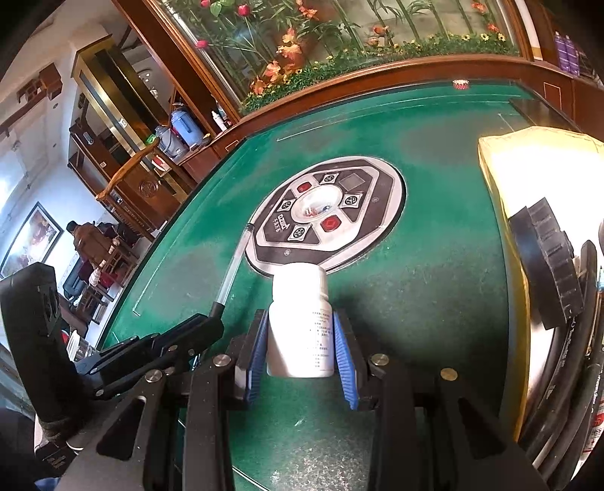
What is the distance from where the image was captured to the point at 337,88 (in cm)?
94.6

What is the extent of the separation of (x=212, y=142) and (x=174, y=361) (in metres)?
1.576

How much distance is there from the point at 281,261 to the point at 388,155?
7.22 inches

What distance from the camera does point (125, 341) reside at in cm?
14.3

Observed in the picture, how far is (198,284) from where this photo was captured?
26.9 cm

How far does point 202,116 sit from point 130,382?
173.9cm

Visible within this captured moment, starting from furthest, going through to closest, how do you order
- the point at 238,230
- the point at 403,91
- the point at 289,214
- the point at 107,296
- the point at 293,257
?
the point at 107,296 > the point at 403,91 > the point at 238,230 > the point at 289,214 > the point at 293,257

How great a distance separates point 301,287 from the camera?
0.381 ft

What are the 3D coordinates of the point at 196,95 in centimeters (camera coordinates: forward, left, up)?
(123.8, 74.0, 112.2)

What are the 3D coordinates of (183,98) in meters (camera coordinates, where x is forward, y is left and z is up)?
(1.225, 0.844, 1.120)

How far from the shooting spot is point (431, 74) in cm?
70.3

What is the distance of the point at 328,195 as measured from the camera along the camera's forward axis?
10.01 inches

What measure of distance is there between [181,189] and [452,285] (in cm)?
198.0

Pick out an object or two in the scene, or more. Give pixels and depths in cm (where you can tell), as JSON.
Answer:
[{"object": "pen", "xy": [233, 264]}, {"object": "white plastic bottle", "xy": [300, 325], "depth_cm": 10.4}]

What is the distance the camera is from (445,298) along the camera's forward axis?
12.7 centimetres

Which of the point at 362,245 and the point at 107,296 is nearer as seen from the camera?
the point at 362,245

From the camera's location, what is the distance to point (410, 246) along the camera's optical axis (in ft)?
0.539

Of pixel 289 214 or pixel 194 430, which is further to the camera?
pixel 289 214
